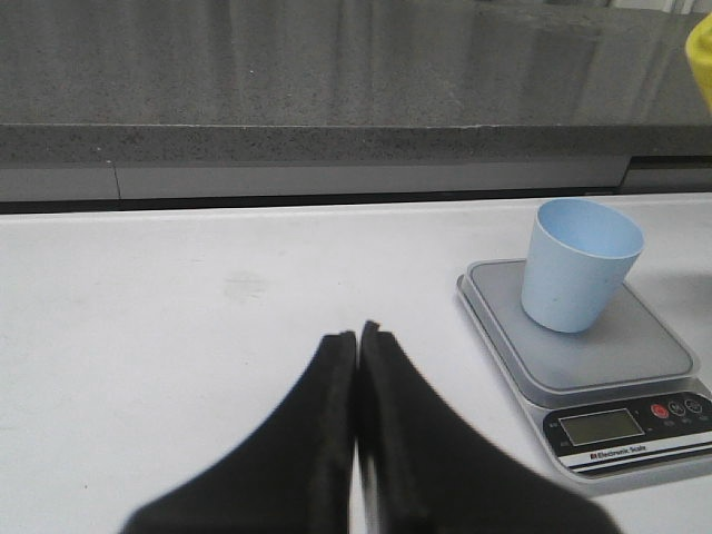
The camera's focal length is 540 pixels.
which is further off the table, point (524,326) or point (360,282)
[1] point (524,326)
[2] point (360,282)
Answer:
1
